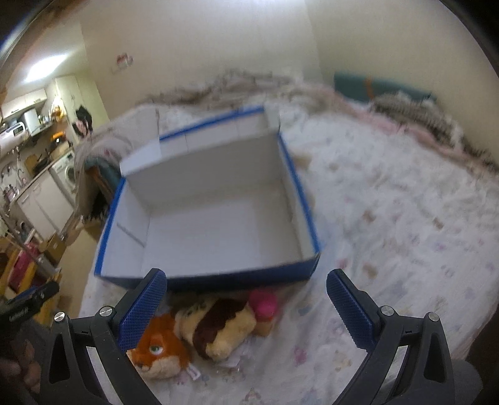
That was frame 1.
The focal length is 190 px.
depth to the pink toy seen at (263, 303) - 24.0 cm.
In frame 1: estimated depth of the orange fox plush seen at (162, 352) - 19.1 cm.
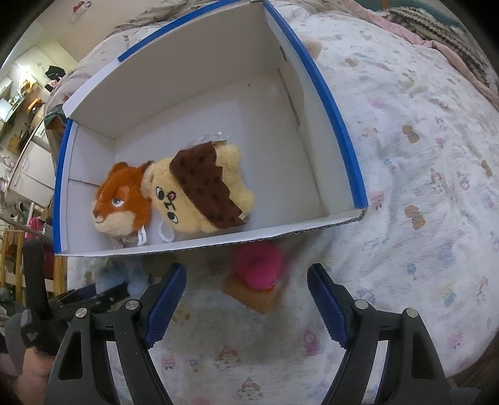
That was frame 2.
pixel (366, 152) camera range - 18.7 cm.
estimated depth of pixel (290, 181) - 20.1 cm.
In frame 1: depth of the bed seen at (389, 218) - 30.8 cm.
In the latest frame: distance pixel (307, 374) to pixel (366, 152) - 24.9 cm.
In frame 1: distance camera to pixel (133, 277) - 21.8 cm.
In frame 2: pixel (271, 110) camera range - 21.3 cm.
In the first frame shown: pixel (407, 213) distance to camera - 30.0 cm.
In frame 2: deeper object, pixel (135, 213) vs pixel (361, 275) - Pixel (135, 213).
